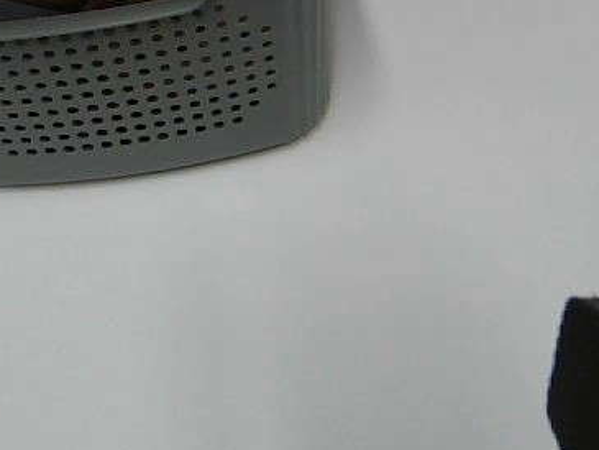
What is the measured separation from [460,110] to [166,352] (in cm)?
21.7

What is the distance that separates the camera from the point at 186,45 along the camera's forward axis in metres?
0.372

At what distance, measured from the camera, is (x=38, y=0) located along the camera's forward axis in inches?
14.03

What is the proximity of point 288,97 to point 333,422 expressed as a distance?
0.164m

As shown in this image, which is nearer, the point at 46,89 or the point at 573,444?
the point at 573,444

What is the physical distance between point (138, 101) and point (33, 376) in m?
0.143

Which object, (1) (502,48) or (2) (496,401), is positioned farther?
(1) (502,48)

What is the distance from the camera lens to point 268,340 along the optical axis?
398mm

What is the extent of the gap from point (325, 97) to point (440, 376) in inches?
6.54

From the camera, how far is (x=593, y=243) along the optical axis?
1.381ft

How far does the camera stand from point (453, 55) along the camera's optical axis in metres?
0.501

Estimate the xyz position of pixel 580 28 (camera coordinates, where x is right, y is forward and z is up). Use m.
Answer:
(0.171, 0.506, 0.121)

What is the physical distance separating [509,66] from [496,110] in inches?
1.45

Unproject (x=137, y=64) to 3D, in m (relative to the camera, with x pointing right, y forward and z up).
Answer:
(-0.077, 0.376, 0.076)

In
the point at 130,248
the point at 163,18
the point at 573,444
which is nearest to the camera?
the point at 573,444

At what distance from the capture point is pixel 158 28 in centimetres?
35.8

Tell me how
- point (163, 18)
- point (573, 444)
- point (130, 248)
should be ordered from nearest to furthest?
point (573, 444) < point (163, 18) < point (130, 248)

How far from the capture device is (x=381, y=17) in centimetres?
52.3

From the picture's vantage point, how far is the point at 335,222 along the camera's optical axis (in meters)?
0.435

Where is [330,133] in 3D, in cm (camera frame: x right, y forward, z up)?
(1.8, 46.9, 5.3)

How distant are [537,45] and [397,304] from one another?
0.659 feet

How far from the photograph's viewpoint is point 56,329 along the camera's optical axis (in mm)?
407
